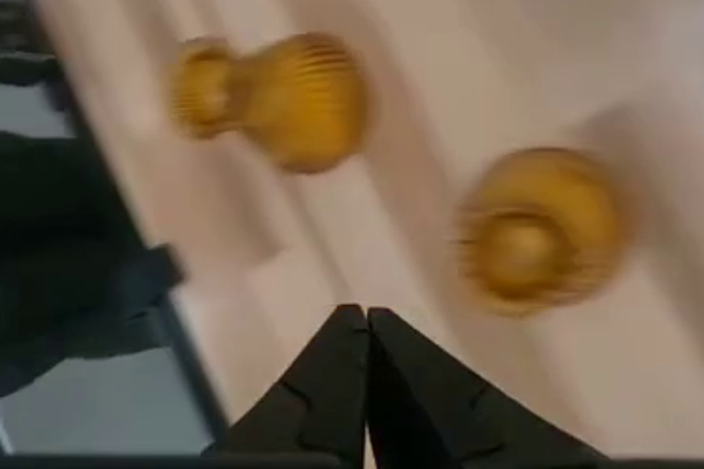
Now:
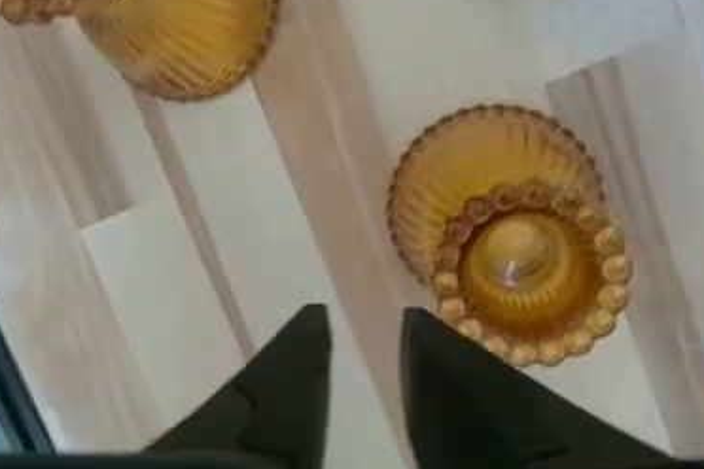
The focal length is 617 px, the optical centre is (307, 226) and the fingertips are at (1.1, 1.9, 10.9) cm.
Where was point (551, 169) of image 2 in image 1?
[574, 184]
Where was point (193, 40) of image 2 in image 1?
[314, 133]
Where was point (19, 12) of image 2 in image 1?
[204, 133]
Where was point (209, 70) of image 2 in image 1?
[326, 151]
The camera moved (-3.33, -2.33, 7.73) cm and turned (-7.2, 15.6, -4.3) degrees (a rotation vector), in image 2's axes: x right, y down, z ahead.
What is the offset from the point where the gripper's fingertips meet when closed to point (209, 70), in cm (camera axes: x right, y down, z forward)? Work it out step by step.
In image 1: (326, 151)
Lens distortion: small
With the camera's turn undone = (326, 151) rotated by (7.2, -15.6, 4.3) degrees = (162, 62)
Disparity in x = 162 - 209 = -47 px
Pixels from centre = 162 - 307 = -145 px
Depth = (focal length · move right - pixels from centre · move ahead) / disparity = (617 · (-3.33) - (-145) · 7.73) / (-47) = (-2054.61 - (-1120.85)) / (-47) = -933.76 / (-47) = 19.9 cm
Right of the camera = (x - centre x) · depth / focal length = (209 - 307) · 19.9 / 617 = -3.2 cm
Down from the camera = (y - centre y) · depth / focal length = (70 - 226) · 19.9 / 617 = -5.0 cm
From the fingertips = (right, down, depth) - fingertips = (-3.2, -5.0, 19.9) - (1.1, 1.9, 10.9) = (-4.3, -6.9, 9.0) cm
Between the fingers? no
